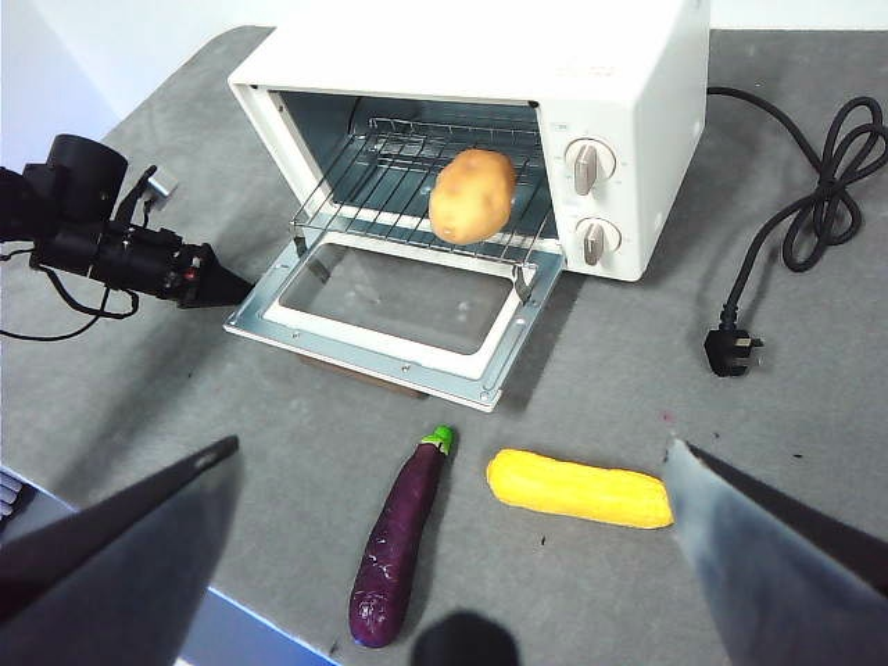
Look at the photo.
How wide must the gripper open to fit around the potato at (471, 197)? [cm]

6.6 centimetres

